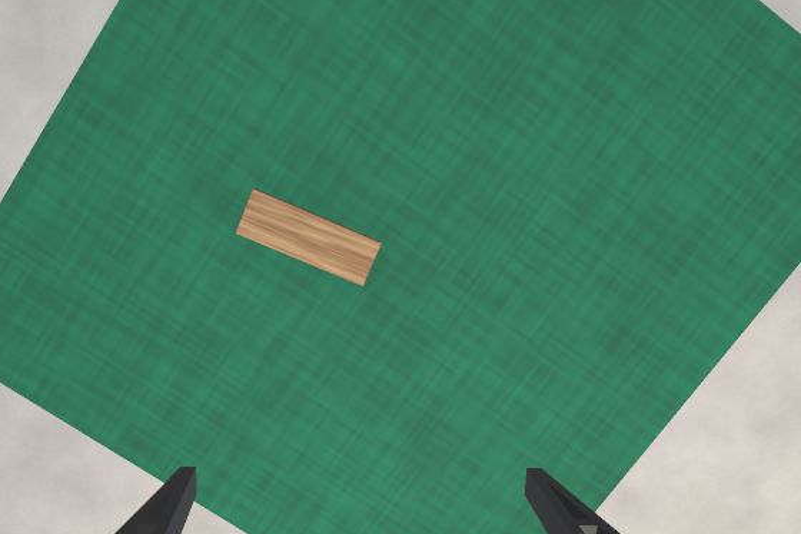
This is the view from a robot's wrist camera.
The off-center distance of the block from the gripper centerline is 1.9 cm left.
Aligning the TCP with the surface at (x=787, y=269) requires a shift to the right.
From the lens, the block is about 32.0 cm away.
